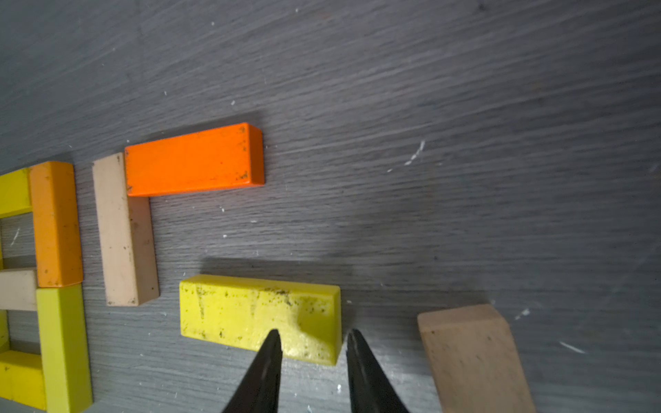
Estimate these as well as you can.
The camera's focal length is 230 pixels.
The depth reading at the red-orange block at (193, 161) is 125 millimeters.
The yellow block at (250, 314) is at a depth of 112 millimeters.
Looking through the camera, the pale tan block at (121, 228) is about 145 millimeters away.
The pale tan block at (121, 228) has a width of 33 millimeters.
